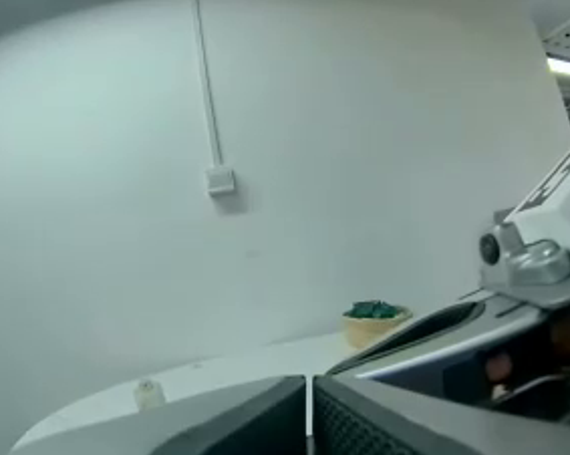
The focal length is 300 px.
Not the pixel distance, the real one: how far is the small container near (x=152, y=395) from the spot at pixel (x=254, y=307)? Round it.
It's about 46 cm.

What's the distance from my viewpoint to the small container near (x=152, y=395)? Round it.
63 cm, roughly.

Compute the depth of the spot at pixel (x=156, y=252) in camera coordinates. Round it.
Approximately 99 cm.

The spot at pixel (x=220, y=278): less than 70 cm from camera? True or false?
False

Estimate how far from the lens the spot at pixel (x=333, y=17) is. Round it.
Roughly 115 cm.

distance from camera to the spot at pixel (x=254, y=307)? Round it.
Its depth is about 102 cm.

